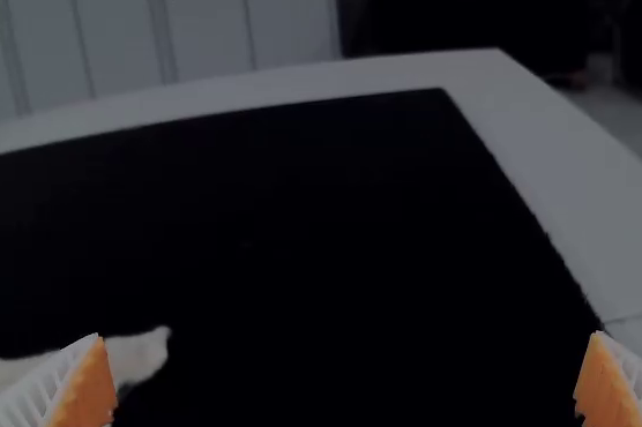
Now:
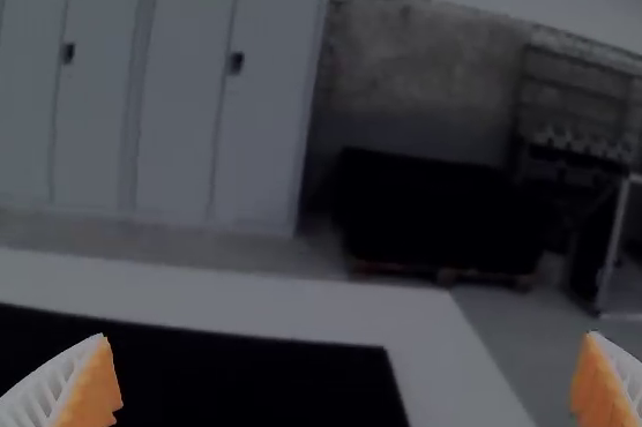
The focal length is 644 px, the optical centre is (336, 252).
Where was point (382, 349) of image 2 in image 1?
[441, 89]
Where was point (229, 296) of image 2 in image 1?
[274, 78]
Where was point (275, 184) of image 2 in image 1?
[312, 24]
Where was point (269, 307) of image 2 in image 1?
[317, 78]
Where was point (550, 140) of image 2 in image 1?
out of view
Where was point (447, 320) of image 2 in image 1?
[501, 65]
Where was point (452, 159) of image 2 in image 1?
out of view
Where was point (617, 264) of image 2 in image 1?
out of view
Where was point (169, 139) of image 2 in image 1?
[197, 7]
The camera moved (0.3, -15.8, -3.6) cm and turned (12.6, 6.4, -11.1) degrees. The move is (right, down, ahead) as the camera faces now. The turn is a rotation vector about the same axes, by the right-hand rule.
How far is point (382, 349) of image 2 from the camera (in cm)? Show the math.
Match in image 1: (441, 89)
Lens distortion: too large to triangulate
Estimated depth: about 93.6 cm
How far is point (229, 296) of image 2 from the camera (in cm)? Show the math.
Match in image 1: (274, 78)
Lens distortion: too large to triangulate
Estimated depth: about 106.6 cm
